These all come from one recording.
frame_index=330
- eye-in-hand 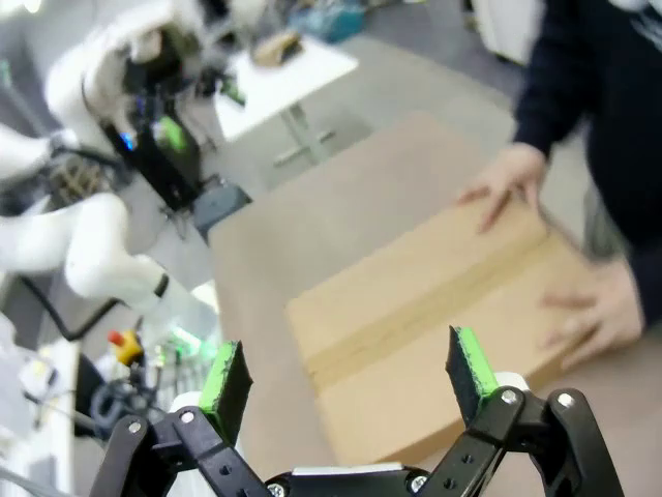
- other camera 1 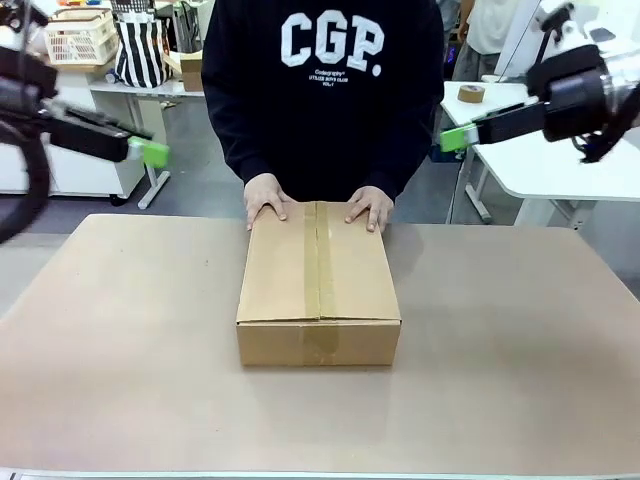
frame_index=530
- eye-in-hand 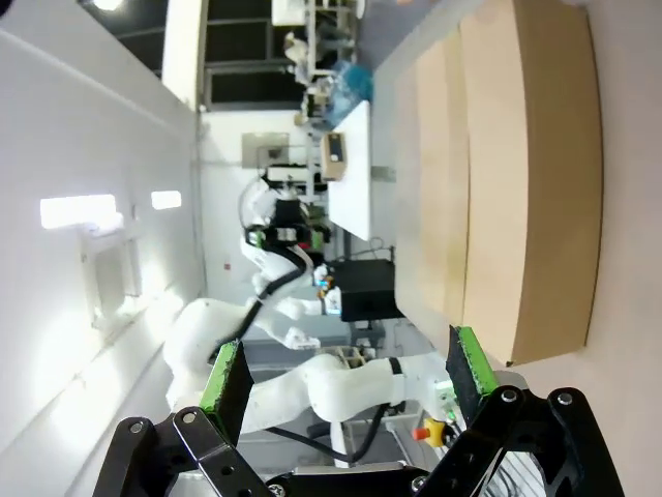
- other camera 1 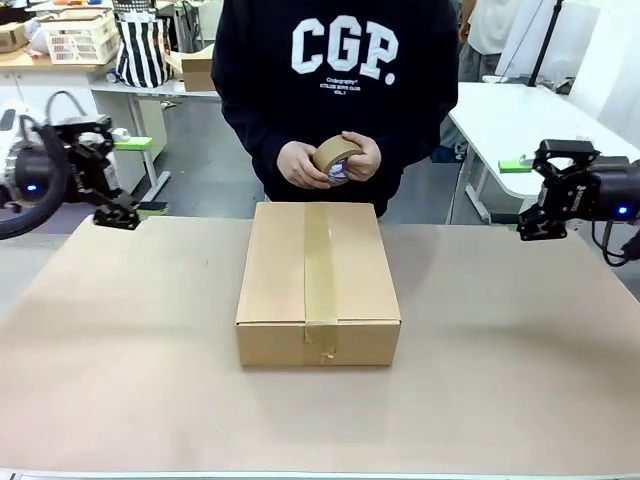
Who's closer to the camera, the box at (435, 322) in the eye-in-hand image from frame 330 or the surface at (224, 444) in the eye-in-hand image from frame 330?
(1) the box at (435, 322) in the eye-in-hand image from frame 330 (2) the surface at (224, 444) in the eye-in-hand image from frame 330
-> 2
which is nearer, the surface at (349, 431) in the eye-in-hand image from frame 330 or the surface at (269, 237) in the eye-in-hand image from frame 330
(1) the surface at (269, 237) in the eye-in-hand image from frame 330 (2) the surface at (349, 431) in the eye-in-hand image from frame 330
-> 2
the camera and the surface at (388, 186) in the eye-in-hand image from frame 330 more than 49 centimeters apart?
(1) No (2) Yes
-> 2
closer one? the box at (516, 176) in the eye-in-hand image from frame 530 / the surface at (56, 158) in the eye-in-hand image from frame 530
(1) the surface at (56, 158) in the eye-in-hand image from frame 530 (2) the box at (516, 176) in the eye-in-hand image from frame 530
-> 2
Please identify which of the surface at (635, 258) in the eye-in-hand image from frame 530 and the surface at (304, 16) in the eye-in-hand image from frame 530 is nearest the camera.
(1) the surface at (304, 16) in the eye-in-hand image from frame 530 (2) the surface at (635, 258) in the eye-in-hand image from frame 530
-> 2
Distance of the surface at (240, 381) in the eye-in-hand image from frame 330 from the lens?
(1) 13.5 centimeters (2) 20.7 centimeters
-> 1
